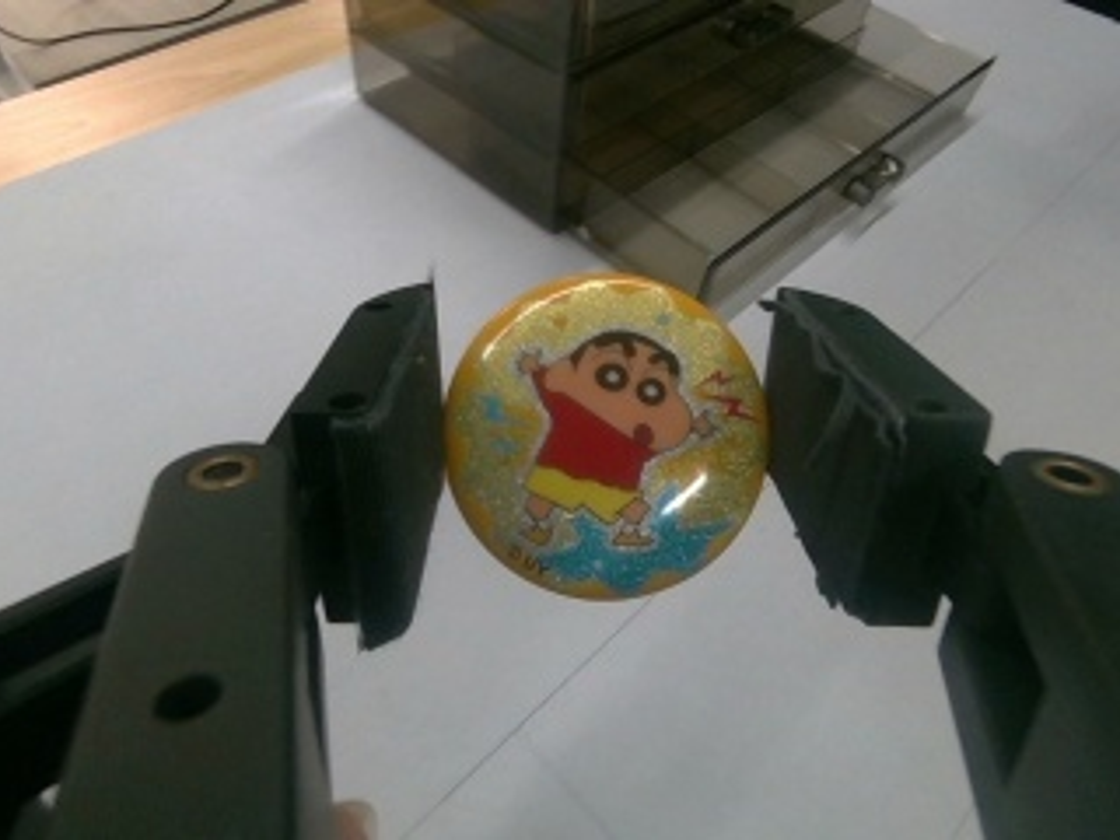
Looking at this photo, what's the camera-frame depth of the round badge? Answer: 94 mm.
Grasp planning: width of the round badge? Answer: 40 mm.
